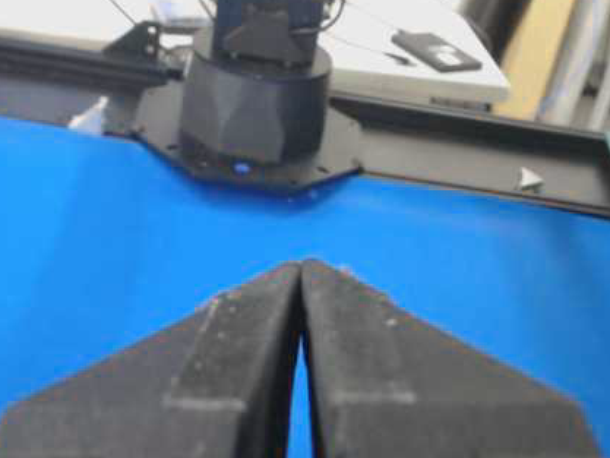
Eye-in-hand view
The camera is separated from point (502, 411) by 8cm.
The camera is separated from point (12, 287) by 60cm.
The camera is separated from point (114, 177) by 74cm.
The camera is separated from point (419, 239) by 75cm.
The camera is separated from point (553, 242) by 79cm.
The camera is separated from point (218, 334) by 11cm.
